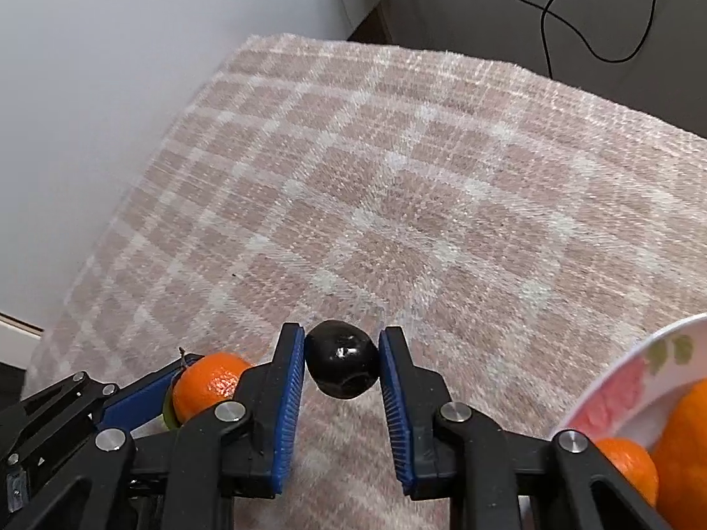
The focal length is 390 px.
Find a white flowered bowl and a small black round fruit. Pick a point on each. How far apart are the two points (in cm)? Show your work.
White flowered bowl: at (640, 388), depth ≈ 10.5 cm
Small black round fruit: at (342, 360), depth ≈ 11.4 cm
Difference across the image ≈ 11.2 cm
Depth difference = 11.4 - 10.5 = 0.9 cm
Distance = sqrt(difference across the image^2 + depth difference^2) = sqrt(11.2^2 + 0.9^2) = 11.2 cm
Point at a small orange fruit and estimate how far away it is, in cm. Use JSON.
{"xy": [208, 380], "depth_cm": 13.8}
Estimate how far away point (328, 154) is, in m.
0.233
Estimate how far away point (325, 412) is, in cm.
17.0
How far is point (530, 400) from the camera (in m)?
0.141
